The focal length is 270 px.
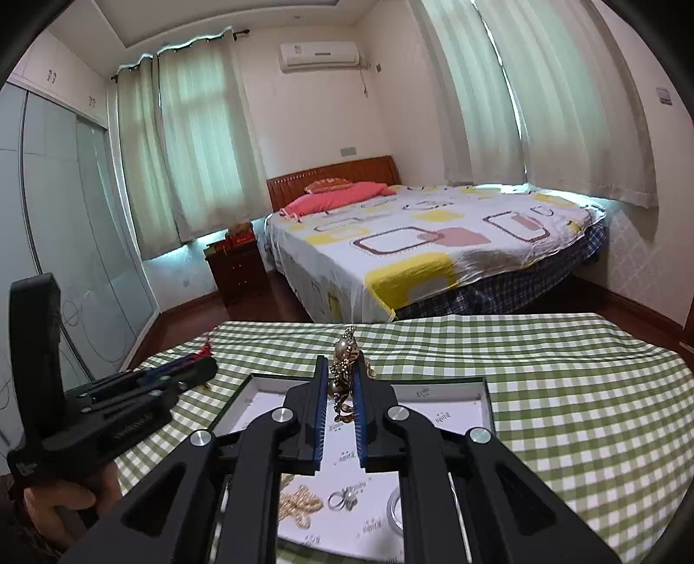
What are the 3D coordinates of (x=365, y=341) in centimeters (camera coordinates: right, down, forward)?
(4.8, 7.7, 46.8)

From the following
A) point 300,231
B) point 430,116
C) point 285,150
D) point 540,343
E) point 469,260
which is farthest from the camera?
point 285,150

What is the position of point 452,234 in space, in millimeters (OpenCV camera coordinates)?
(326, -183, 696)

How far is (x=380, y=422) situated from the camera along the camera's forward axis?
0.253 ft

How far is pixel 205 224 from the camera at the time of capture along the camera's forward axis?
6.890 feet

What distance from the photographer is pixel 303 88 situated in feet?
6.711

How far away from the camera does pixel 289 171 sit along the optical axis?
2.317 m

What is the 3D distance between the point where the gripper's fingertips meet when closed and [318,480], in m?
0.186

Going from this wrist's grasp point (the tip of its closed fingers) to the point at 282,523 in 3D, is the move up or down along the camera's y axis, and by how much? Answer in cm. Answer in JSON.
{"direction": "down", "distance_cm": 18.4}

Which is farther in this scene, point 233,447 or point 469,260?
point 469,260

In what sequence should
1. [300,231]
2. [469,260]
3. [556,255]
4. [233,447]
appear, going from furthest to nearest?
[300,231] → [556,255] → [469,260] → [233,447]

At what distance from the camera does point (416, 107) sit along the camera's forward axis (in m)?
1.879

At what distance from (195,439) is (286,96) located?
2864 mm

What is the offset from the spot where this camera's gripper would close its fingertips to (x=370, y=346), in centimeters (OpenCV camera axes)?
(5.4, 4.6, 31.9)

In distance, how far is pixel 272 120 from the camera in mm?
2078

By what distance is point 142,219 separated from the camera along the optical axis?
6.076 feet

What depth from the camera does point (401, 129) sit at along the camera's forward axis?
222.5 centimetres

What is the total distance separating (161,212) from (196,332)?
3.710 ft

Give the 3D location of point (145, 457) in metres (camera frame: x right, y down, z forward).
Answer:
(-0.294, 0.244, 0.269)

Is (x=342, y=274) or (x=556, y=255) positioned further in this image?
(x=556, y=255)

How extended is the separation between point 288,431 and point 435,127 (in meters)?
2.434

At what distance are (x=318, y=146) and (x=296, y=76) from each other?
0.861m

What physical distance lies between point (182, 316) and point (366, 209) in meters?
1.907

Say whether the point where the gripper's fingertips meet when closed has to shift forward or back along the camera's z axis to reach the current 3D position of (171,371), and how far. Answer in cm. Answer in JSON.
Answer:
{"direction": "forward", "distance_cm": 2.5}

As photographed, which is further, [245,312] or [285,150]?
[285,150]

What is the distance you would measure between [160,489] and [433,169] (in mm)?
2534

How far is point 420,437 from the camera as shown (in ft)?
0.216
